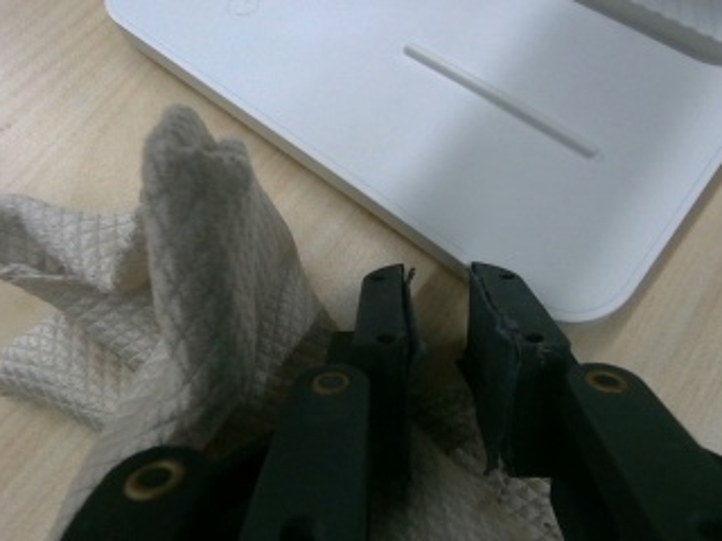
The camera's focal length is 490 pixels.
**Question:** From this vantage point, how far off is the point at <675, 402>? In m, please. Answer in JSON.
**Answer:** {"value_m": 0.100}

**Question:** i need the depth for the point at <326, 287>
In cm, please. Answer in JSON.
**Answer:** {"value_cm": 12.0}

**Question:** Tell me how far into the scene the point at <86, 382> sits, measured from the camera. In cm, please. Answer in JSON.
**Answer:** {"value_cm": 11.1}

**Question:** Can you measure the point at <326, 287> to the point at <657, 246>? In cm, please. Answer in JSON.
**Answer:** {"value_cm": 7.6}

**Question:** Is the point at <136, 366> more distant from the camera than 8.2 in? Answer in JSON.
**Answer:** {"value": false}

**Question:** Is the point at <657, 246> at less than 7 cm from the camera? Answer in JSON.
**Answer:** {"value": false}

